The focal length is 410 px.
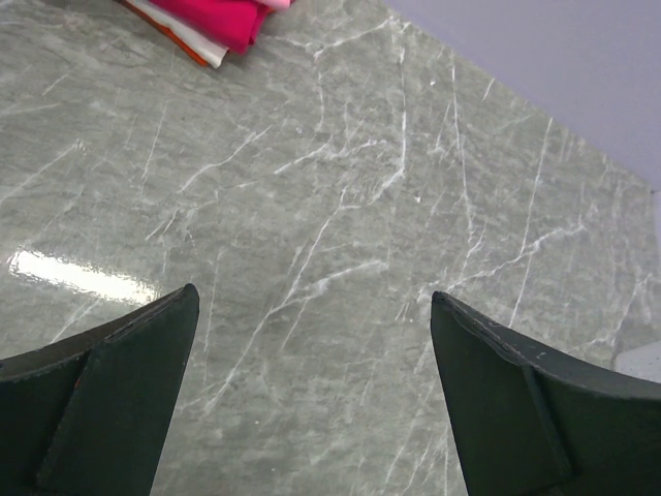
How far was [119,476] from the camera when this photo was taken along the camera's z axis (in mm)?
96

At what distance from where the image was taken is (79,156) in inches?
13.82

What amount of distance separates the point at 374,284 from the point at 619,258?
54.3 centimetres

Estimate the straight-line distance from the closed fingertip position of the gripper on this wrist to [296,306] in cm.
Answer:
26.8

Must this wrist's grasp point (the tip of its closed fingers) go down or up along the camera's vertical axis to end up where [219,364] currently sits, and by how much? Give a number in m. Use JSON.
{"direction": "down", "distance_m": 0.085}

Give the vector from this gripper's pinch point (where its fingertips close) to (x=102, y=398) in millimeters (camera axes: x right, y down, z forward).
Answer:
(-44, 15, -60)

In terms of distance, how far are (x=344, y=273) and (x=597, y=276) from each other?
0.49 meters

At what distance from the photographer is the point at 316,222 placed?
0.45 metres

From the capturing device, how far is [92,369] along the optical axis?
0.09 m

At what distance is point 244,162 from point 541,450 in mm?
394

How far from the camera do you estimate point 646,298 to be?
0.73 meters

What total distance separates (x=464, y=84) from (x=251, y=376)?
21.26 inches

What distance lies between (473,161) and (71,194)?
1.677 feet

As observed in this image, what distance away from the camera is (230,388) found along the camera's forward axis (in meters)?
0.36

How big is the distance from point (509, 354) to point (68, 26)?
0.46 m

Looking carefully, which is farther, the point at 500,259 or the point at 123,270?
the point at 500,259

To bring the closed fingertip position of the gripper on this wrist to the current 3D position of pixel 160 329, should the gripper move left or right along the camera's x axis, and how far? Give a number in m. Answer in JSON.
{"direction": "left", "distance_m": 0.043}

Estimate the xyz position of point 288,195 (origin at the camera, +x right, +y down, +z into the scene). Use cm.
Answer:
(-4.4, -5.9, 43.9)

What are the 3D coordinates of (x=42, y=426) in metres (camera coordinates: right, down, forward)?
(-0.050, 0.031, 0.070)

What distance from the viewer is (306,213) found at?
44.4 centimetres

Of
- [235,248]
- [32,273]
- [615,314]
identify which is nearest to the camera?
[32,273]

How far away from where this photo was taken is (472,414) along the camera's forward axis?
10.9 centimetres

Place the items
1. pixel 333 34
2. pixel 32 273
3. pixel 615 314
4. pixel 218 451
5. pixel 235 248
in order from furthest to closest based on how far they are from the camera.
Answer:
pixel 615 314 > pixel 333 34 > pixel 235 248 > pixel 218 451 > pixel 32 273

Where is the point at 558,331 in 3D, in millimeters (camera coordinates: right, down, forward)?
(341, 120, 596)

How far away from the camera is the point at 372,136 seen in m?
0.52

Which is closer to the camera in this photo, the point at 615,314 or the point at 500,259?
the point at 500,259

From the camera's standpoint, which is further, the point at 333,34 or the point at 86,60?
the point at 333,34
